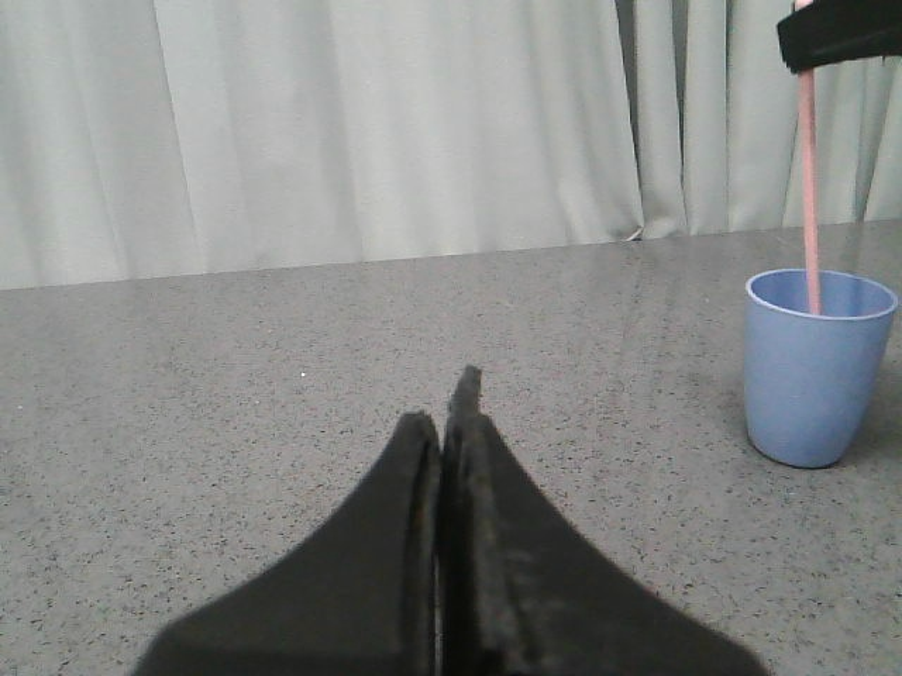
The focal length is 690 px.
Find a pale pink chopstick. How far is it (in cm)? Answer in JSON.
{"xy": [806, 78], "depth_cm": 36.7}
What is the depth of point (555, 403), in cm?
50.7
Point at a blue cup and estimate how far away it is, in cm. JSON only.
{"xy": [812, 365], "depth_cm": 38.6}
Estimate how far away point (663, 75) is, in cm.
76.9
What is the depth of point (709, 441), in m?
0.452
